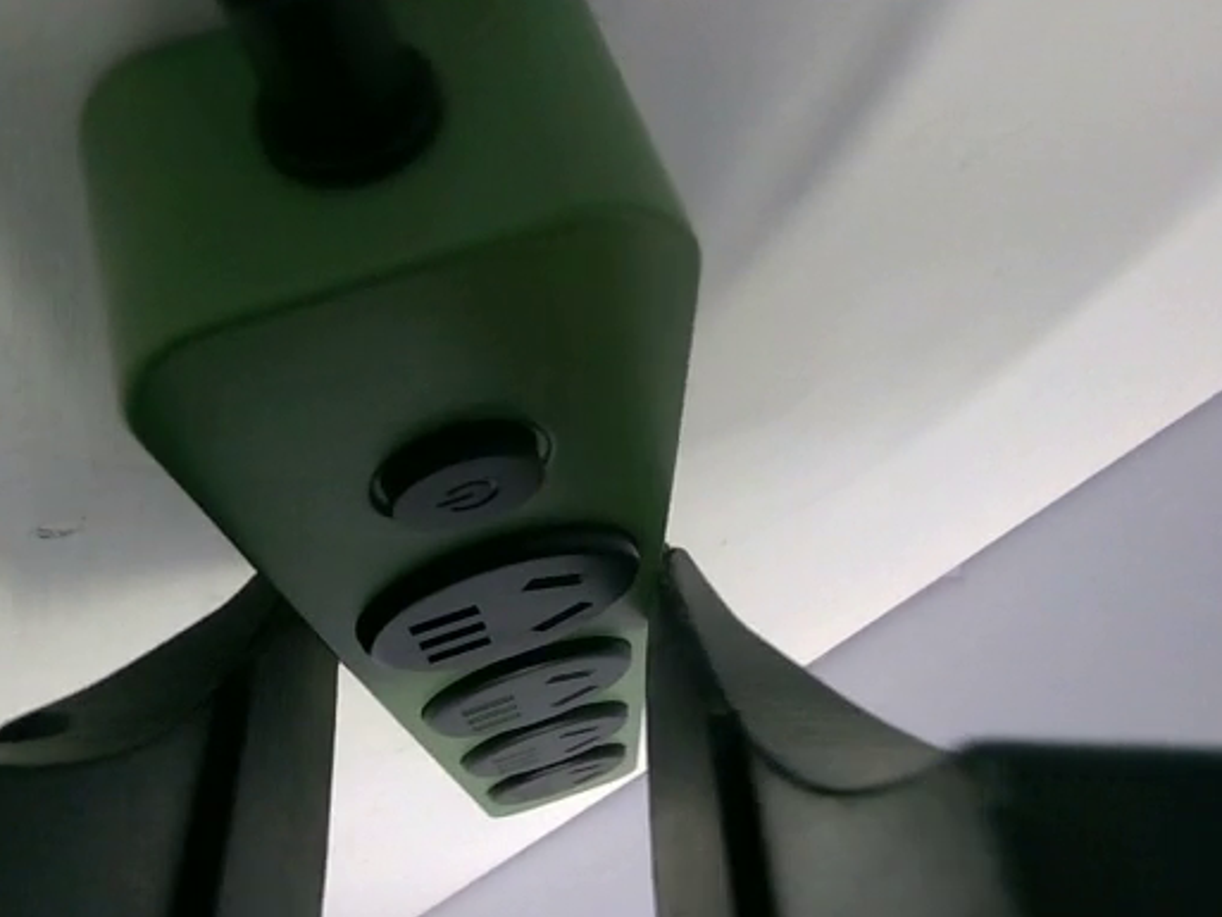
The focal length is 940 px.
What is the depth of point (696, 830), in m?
0.084
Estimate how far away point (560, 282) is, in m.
0.066
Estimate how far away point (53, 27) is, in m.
0.067
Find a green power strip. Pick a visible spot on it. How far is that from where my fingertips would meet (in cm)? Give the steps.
Where the fingertips would meet: at (504, 558), depth ≈ 14.9 cm
Green power strip: at (410, 379), depth ≈ 7.0 cm
Forward = object depth - fingertip depth = 7.0 - 14.9 = -7.9 cm
Right of the fingertips ≈ -0.4 cm
Down from the fingertips ≈ -2.3 cm
Distance = √(forward² + right² + down²) = √((-7.9)² + (-0.4)² + (-2.3)²) = 8.2 cm
